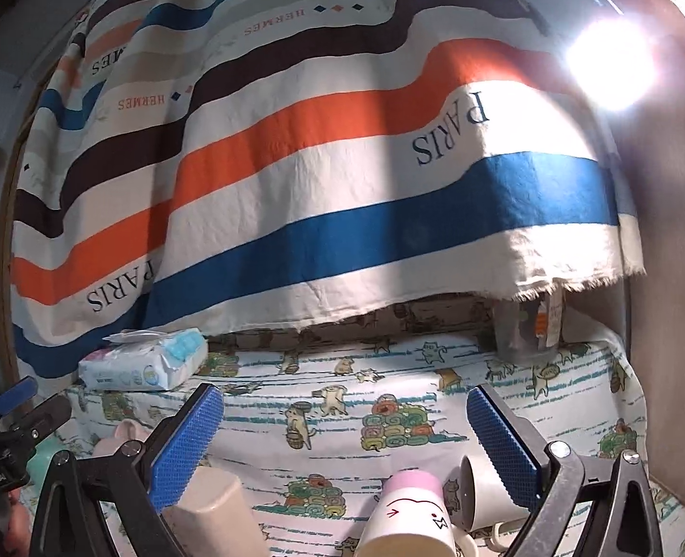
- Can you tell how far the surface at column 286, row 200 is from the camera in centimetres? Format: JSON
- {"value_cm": 31.0}
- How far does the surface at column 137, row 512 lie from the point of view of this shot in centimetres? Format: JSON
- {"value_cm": 3.6}
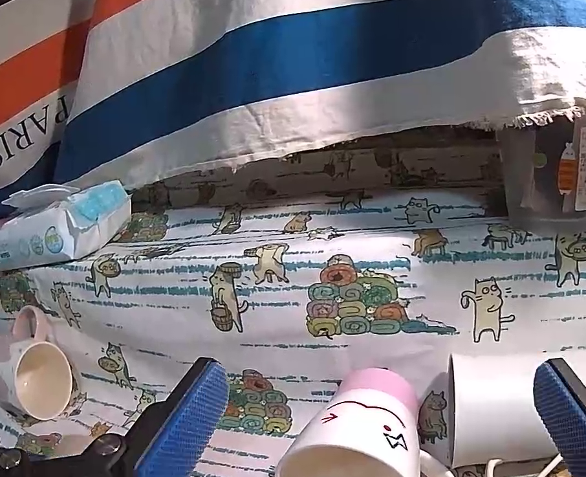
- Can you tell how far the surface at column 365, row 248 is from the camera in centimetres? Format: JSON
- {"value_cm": 27.9}
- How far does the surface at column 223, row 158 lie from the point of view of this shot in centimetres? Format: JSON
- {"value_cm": 32.7}
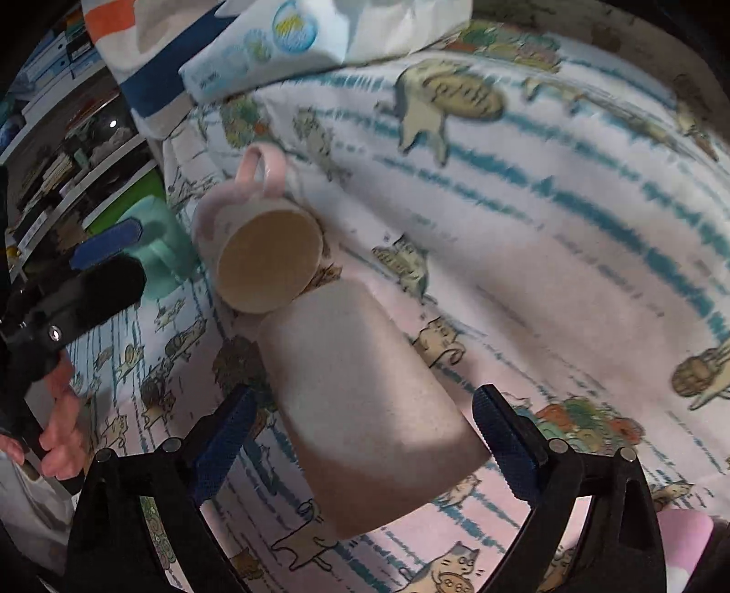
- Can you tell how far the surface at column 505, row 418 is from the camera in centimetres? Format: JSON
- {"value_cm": 8.2}
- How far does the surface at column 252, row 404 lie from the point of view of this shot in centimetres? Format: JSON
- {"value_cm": 10.1}
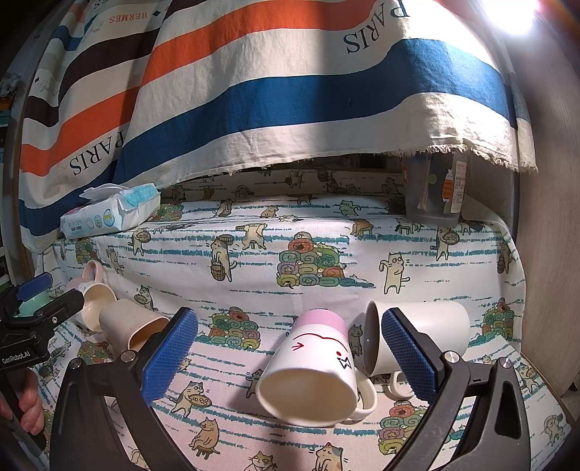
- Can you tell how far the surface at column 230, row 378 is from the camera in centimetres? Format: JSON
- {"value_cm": 20.7}
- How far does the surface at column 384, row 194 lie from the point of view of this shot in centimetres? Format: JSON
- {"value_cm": 34.3}
